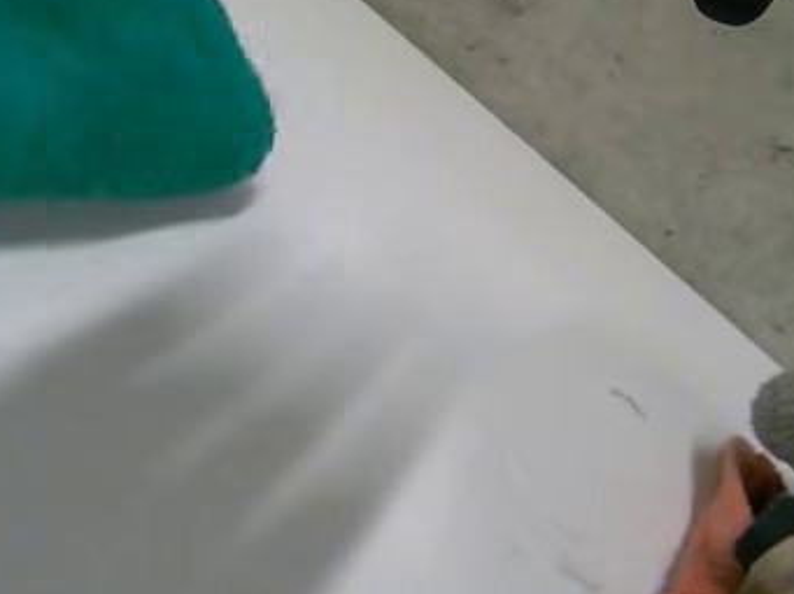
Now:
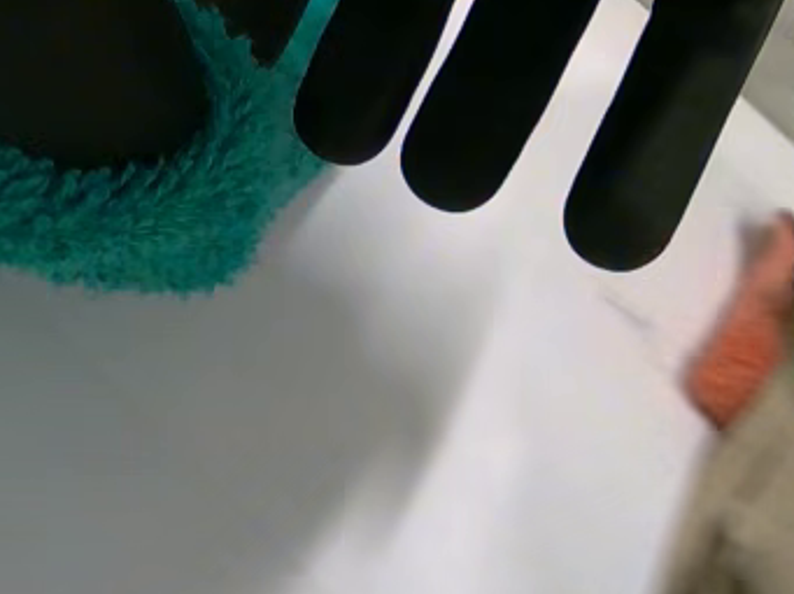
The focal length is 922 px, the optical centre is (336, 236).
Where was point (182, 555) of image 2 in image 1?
out of view
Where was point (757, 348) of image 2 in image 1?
out of view
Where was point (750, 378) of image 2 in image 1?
out of view
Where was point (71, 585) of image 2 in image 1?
out of view
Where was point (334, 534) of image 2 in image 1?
out of view
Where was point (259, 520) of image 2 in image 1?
out of view
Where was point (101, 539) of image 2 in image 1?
out of view
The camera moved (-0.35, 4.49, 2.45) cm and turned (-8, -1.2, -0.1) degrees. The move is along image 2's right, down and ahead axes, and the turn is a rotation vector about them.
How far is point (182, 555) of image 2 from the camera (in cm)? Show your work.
In image 1: out of view, so can't triangulate
Depth by eye ≈ 14.8 cm
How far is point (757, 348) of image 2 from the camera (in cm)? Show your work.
In image 1: out of view, so can't triangulate
Depth by eye ≈ 26.1 cm
